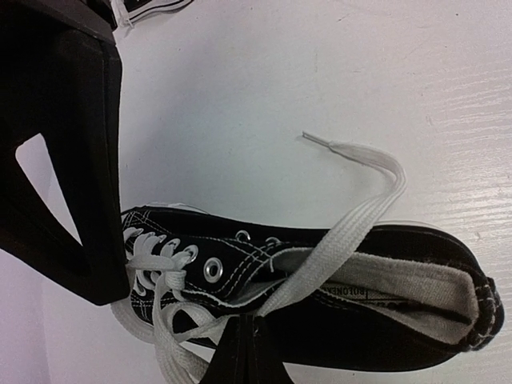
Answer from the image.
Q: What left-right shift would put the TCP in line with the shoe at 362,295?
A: 3.7 centimeters to the right
